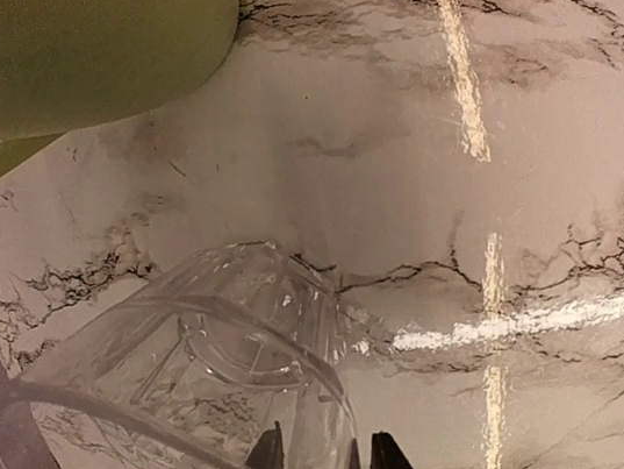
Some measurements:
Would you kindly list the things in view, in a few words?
Clear plastic object, green object, dark gripper tips, marbled surface.

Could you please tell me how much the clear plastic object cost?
The photo can't show its price.

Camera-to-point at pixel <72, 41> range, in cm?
approx. 5.6 centimetres

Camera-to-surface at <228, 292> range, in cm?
approx. 13.7 centimetres

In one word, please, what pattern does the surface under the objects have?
Marbled

